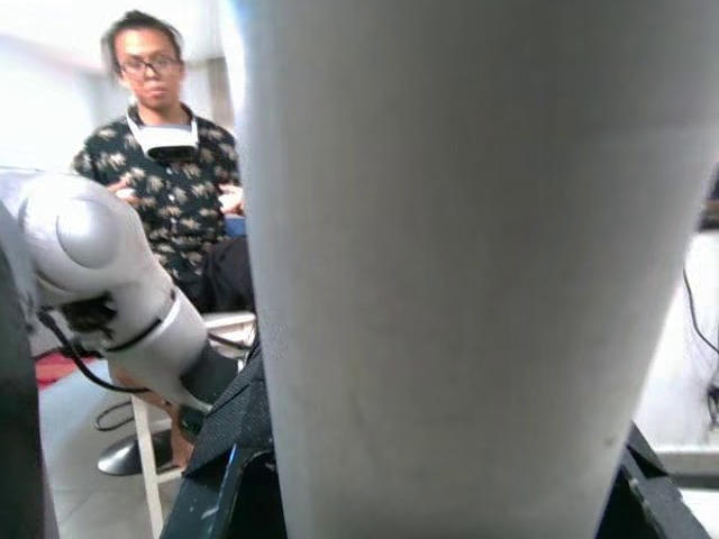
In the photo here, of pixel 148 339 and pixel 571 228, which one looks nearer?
pixel 571 228

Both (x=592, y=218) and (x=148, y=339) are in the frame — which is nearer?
(x=592, y=218)

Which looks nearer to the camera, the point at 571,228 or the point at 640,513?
the point at 571,228

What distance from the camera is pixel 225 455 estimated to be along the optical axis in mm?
63

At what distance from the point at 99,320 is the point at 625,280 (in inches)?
12.50

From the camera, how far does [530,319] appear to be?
1.76 inches

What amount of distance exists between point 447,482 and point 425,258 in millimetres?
29

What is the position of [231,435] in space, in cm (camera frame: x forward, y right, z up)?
(6.5, -1.9, -2.5)

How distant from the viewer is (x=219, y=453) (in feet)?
0.21

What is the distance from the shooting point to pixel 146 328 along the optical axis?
307mm

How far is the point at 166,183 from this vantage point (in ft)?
4.12

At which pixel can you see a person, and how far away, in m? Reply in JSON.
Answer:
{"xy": [170, 170], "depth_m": 1.273}

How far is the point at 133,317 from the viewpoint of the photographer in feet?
0.98

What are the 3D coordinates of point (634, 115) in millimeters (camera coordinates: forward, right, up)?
(38, 23, 13)

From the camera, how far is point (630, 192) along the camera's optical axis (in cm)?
4.0

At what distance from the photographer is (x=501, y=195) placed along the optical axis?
4.0cm

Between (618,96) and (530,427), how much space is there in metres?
0.04

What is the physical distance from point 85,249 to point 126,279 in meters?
0.03
